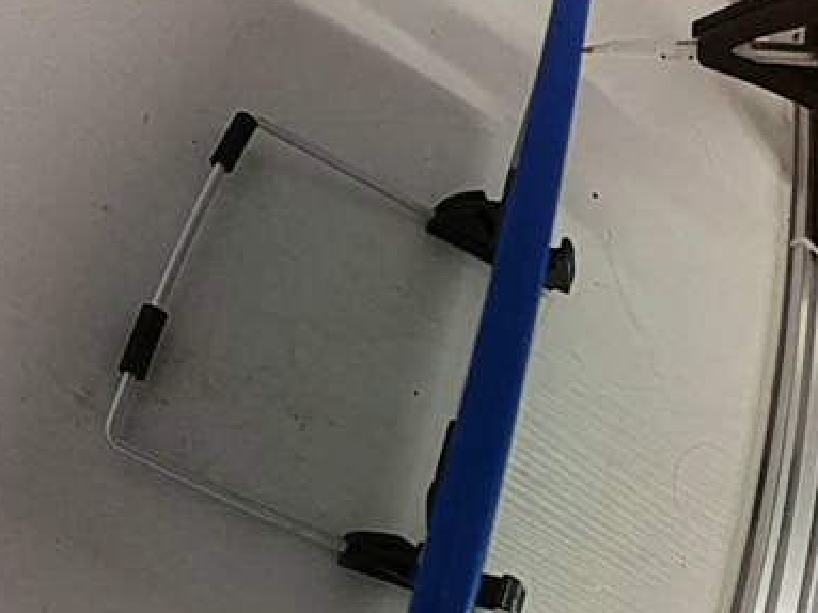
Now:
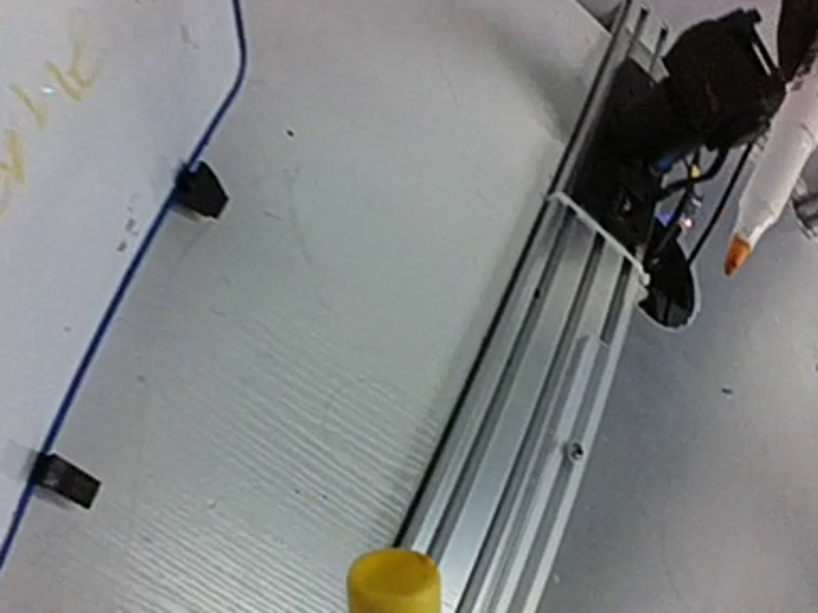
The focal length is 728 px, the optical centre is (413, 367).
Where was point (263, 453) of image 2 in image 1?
[634, 531]
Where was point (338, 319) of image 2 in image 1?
[671, 386]
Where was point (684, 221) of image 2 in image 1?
out of view
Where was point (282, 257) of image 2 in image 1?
[617, 327]
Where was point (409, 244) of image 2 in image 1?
[707, 303]
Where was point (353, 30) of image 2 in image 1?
[613, 81]
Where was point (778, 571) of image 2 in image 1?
out of view
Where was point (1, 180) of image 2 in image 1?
hidden
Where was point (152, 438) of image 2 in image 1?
[543, 532]
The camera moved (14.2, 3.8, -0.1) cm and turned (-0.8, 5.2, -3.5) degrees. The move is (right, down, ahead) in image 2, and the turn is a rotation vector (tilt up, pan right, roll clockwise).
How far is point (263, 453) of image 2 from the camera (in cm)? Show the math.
In image 1: (634, 531)
Lens distortion: too large to triangulate
Depth by eye: about 34.2 cm
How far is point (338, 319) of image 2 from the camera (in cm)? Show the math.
In image 1: (671, 386)
Lens distortion: too large to triangulate
Depth by eye: about 38.4 cm
